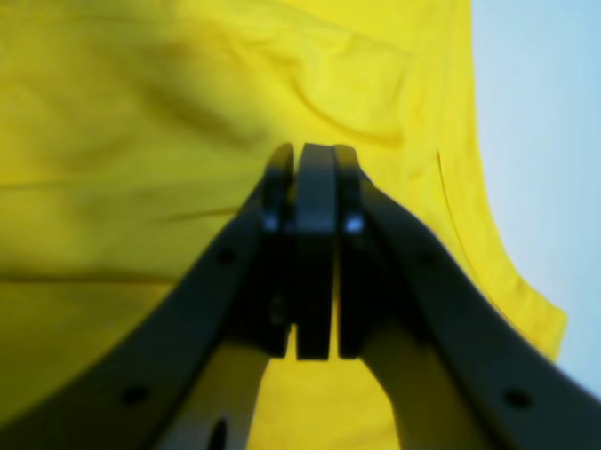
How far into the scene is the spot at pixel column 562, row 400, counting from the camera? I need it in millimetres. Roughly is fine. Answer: 57 millimetres
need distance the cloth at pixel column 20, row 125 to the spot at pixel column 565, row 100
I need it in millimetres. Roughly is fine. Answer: 210 millimetres
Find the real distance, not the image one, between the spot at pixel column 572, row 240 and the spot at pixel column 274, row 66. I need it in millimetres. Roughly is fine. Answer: 145 millimetres
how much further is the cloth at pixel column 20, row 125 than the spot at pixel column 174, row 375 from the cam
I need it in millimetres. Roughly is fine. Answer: 109 millimetres
